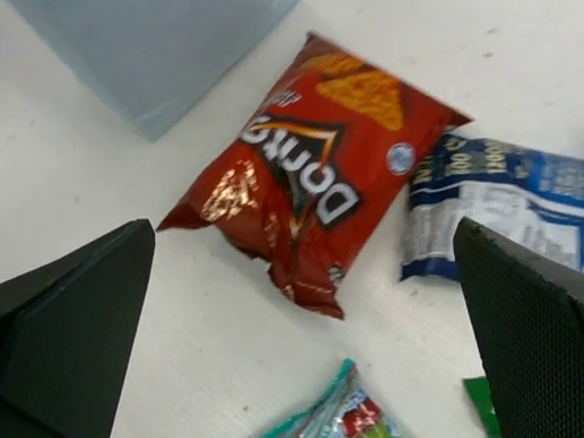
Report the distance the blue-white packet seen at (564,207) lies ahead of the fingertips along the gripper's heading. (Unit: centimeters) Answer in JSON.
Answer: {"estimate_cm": 14}
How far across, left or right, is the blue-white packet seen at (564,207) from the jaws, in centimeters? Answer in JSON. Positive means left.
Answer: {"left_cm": -20}
